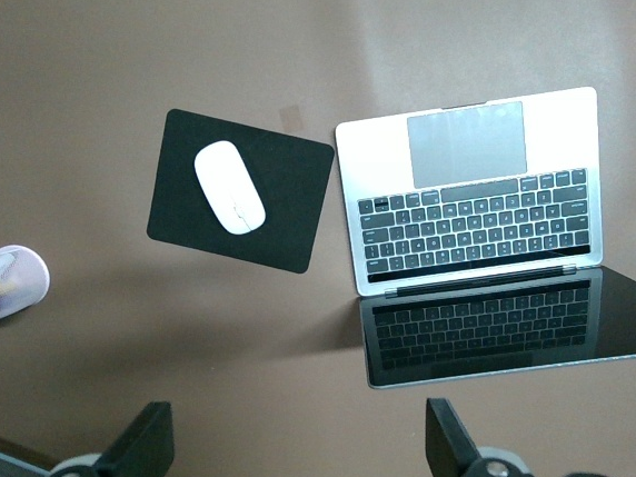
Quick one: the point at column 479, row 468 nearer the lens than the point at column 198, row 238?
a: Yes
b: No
a
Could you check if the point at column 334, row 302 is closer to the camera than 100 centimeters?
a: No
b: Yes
b
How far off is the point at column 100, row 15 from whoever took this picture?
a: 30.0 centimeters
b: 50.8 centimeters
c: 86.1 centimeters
b
